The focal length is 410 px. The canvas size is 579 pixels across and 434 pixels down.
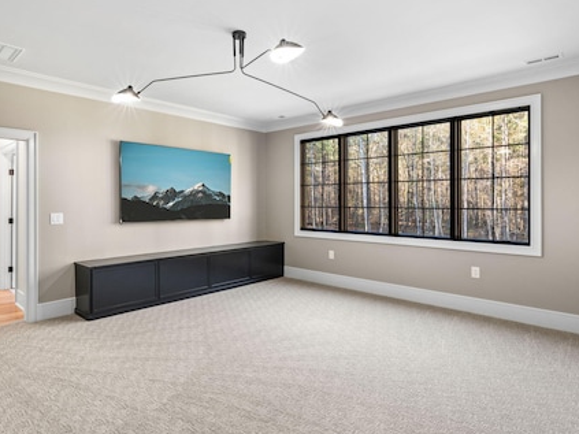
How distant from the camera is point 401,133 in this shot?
17.8 ft

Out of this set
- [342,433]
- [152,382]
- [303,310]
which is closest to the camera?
[342,433]

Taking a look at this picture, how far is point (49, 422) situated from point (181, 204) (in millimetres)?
3533

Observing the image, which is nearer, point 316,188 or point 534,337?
point 534,337

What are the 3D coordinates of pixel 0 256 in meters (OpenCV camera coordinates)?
(-4.16, 0.57, 5.61)

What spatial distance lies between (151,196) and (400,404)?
12.6ft

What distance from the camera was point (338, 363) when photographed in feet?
11.1

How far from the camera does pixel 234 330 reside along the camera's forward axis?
408 cm

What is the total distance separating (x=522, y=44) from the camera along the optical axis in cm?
359

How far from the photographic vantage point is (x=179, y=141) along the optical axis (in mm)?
5623

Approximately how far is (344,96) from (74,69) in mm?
3116

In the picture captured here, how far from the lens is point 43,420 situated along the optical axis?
2373 millimetres

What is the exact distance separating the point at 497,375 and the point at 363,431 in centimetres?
138

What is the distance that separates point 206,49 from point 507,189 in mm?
3489

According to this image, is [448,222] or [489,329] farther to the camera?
[448,222]

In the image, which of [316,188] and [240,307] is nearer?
[240,307]

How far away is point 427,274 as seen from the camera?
5.19 metres

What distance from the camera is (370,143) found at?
18.9 ft

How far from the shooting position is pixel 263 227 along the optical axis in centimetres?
702

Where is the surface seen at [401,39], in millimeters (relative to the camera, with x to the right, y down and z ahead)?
(913, -1471, 3402)

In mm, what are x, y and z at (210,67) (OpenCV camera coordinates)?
(-794, -1479, 3939)

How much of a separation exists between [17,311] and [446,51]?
17.4ft

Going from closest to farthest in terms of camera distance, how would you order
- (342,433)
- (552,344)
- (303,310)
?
(342,433), (552,344), (303,310)
